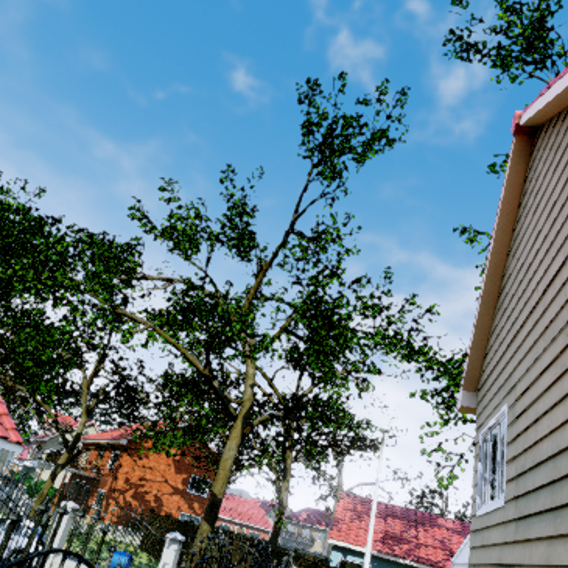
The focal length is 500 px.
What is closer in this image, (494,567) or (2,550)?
(2,550)

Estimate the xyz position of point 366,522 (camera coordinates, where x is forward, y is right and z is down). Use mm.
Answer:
(33330, 5312, 15706)

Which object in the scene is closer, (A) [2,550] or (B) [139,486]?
(A) [2,550]

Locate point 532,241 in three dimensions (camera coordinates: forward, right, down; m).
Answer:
(7.15, 3.44, -0.59)

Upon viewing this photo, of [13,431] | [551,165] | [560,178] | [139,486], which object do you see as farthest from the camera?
[139,486]

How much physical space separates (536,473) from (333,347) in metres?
15.0

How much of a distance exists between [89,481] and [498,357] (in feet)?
142

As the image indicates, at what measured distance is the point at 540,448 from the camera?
5.65 metres

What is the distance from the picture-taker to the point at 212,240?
66.5 ft

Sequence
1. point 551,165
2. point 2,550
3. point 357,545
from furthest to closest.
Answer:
point 357,545 → point 551,165 → point 2,550

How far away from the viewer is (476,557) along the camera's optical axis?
8093 millimetres

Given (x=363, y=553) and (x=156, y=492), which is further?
(x=156, y=492)

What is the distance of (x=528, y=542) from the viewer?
5671mm

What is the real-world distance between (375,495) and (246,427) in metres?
10.1

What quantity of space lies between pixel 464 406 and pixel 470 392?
0.30 metres

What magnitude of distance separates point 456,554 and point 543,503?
18.3ft

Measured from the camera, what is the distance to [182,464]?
4227cm

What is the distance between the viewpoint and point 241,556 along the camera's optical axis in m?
27.4

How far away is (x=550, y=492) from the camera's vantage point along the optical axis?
17.0ft

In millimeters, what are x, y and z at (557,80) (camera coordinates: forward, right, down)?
(5969, 3161, -2371)

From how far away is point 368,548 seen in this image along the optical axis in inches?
933

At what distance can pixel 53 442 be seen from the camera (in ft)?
182

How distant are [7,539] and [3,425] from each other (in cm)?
1009
